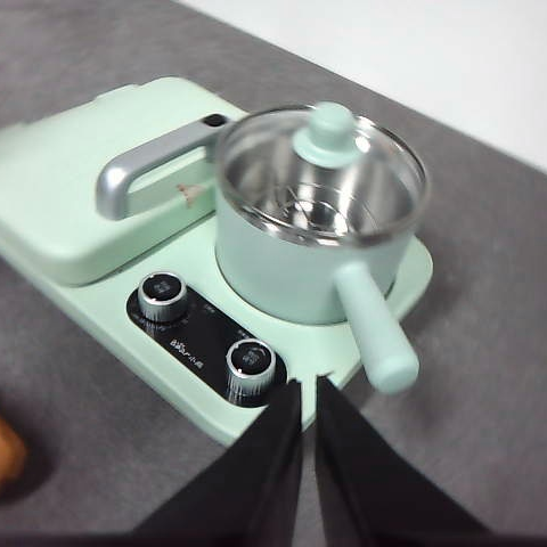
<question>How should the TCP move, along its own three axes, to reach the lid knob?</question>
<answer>The move is 11 millimetres to the right, 28 millimetres up and 247 millimetres forward.</answer>
